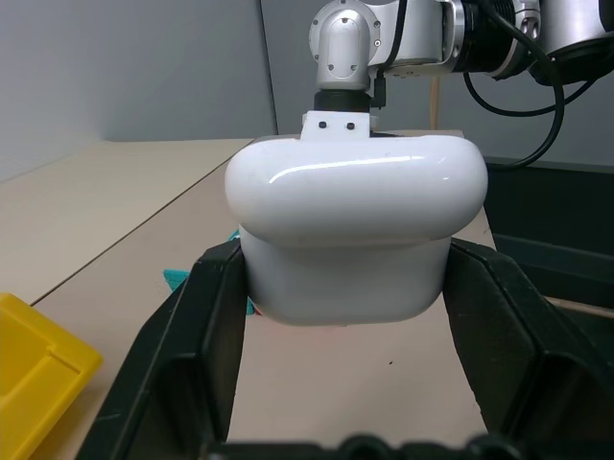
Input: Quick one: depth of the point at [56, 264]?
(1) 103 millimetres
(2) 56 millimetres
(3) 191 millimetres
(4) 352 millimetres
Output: (4)
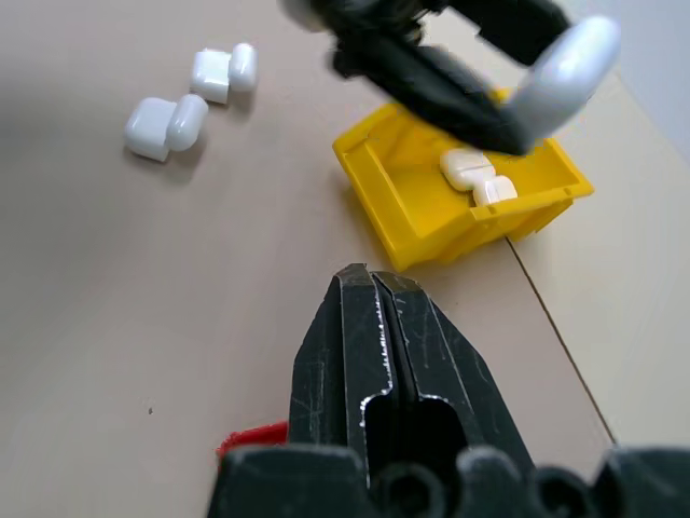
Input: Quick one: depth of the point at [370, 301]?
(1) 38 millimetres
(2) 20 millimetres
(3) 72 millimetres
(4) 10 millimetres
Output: (3)
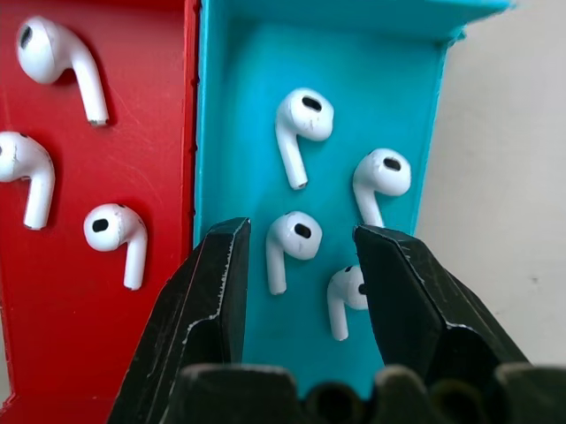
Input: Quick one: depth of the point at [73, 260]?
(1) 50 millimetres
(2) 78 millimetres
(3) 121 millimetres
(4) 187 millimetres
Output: (3)
